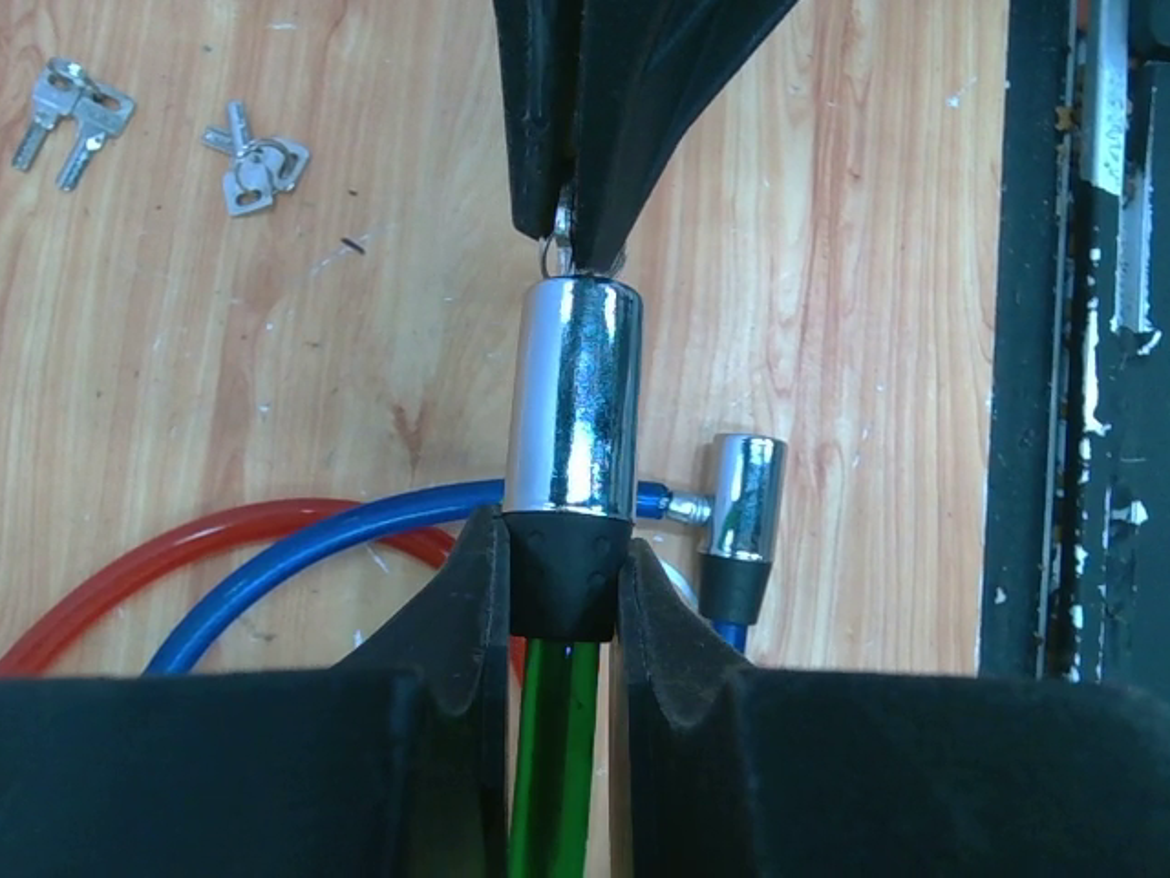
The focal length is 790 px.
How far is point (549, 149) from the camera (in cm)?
12.4
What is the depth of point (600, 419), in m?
0.12
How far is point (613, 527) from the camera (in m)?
0.12
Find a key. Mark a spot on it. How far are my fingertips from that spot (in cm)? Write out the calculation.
Where the fingertips would meet: pixel (575, 545), depth: about 14.9 cm
Key: pixel (105, 110), depth: about 28.5 cm
Forward = object depth - fingertip depth = 28.5 - 14.9 = 13.6 cm
Right of the fingertips: about -17.2 cm
Down from the fingertips: about -14.1 cm
Distance = sqrt(forward^2 + right^2 + down^2) = sqrt(13.6^2 + (-17.2)^2 + (-14.1)^2) = 26.1 cm
